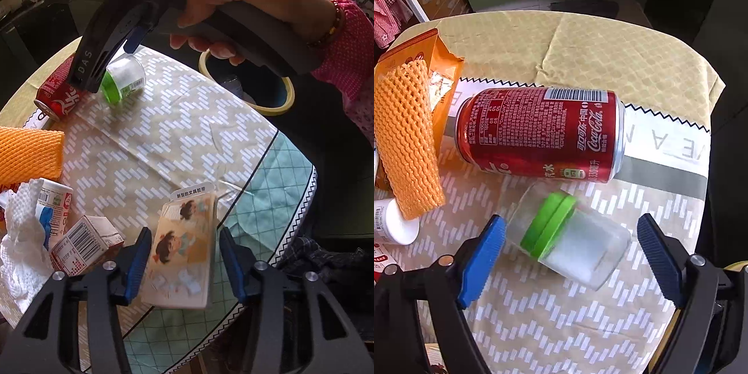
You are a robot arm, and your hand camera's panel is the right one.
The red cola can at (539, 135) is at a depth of 120 mm.
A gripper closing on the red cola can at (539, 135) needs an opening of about 59 mm.
